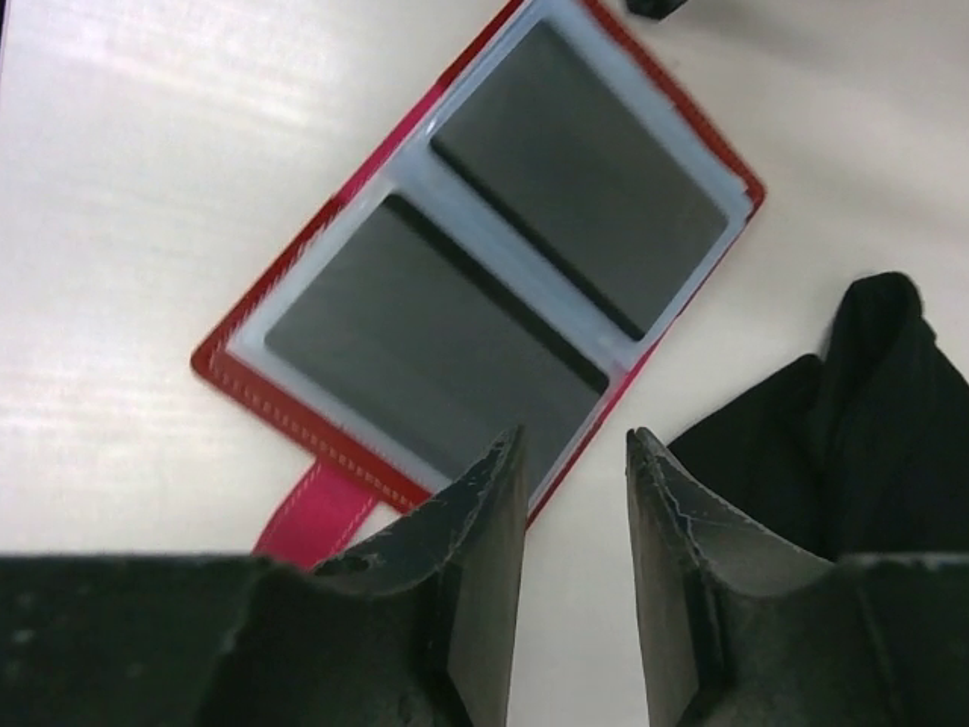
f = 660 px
Q: Would rotating the camera to the left push the black cloth at 860,453 further from the centre of view?
[1] yes [2] no
A: [1] yes
Q: Suppose you trimmed away the left half of the picture. Would most of the black cloth at 860,453 remain?
[1] no [2] yes
A: [2] yes
